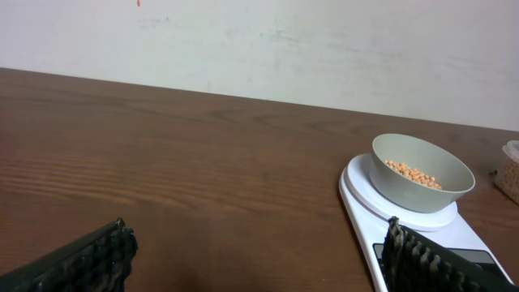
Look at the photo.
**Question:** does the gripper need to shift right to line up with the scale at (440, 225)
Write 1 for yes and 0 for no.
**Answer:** 1

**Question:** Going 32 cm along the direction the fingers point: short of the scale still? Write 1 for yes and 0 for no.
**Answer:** 0

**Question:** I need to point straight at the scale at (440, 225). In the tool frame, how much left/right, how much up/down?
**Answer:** right by 20.7 cm, down by 14.3 cm

